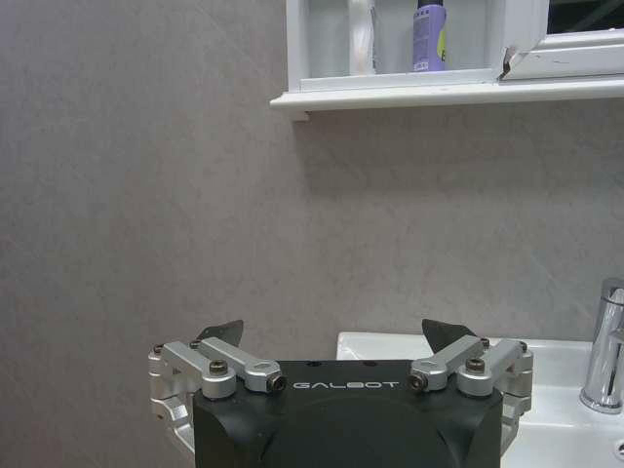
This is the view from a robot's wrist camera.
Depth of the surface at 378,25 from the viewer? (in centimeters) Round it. 59 cm
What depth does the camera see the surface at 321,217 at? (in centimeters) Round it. 66 cm
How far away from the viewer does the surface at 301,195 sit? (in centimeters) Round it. 65 cm
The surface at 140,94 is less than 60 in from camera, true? yes
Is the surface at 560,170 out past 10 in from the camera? yes
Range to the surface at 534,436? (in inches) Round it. 21 in
